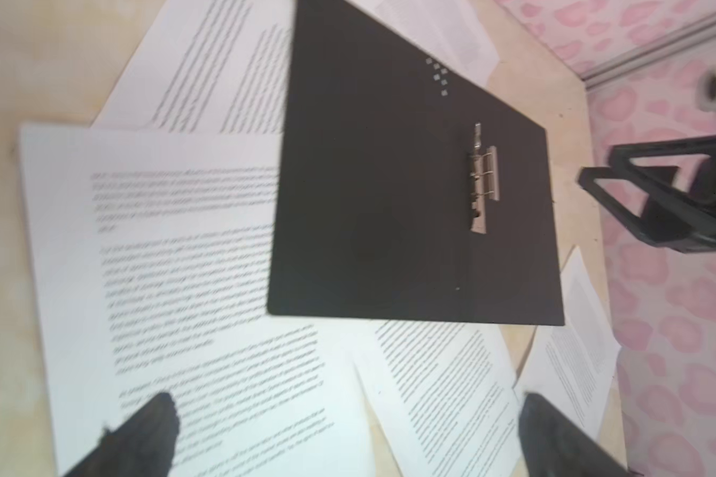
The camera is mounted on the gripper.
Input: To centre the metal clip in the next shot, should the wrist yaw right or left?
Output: right
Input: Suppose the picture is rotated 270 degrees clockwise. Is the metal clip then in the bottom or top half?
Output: top
